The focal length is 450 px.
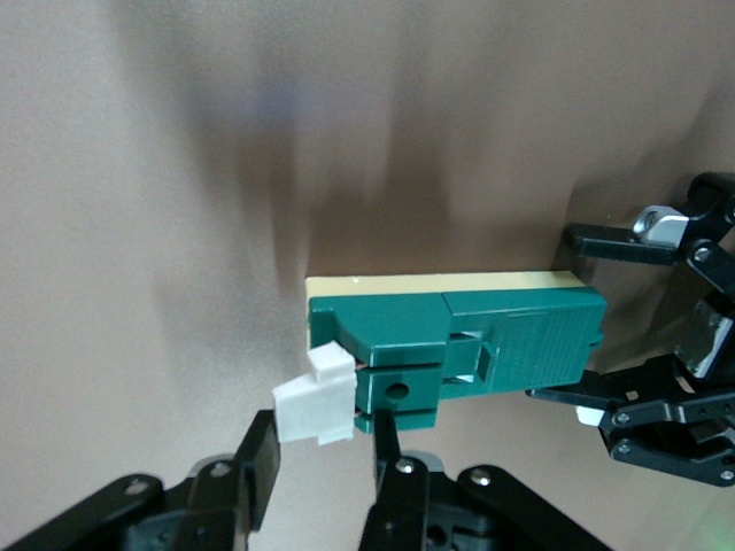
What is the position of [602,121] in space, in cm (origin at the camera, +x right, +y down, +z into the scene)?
(8.9, -6.0, 16.9)

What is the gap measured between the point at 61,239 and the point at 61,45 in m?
0.064

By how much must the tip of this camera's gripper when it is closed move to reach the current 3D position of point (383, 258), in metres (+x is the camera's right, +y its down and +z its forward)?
(0.016, -0.067, 0.018)

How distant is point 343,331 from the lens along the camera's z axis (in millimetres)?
150

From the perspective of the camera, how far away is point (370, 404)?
0.499 feet

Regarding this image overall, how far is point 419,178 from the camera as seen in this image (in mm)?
168

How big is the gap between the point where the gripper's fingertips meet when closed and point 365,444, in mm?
76

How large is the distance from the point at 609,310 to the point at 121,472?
0.252 metres

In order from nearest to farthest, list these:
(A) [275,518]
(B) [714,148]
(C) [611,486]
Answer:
(B) [714,148] → (A) [275,518] → (C) [611,486]

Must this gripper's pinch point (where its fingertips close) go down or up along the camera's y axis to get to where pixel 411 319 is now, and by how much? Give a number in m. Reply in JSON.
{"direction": "up", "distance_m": 0.045}

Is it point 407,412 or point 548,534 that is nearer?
point 548,534

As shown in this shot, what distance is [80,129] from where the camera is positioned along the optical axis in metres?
0.142

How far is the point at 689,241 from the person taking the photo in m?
0.169

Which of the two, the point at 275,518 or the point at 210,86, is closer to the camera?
the point at 210,86

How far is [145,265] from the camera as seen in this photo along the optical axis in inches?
6.56

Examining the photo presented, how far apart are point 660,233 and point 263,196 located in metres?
0.152

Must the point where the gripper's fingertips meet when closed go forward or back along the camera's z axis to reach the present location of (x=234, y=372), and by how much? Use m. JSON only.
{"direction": "forward", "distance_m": 0.033}

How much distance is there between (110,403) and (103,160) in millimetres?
109

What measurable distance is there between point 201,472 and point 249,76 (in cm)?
11.8

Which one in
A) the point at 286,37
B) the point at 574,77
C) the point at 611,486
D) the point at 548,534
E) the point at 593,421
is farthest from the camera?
the point at 611,486

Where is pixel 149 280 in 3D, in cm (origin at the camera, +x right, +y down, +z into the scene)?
(-8.5, 0.1, 17.0)

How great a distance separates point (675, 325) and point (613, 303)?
0.046 meters

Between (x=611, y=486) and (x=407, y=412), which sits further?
(x=611, y=486)

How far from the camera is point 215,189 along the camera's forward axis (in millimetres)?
158

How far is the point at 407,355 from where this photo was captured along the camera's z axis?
146 millimetres

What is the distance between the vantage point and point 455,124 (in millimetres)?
160

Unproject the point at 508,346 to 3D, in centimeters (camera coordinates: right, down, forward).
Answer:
(5.4, 2.7, 17.3)
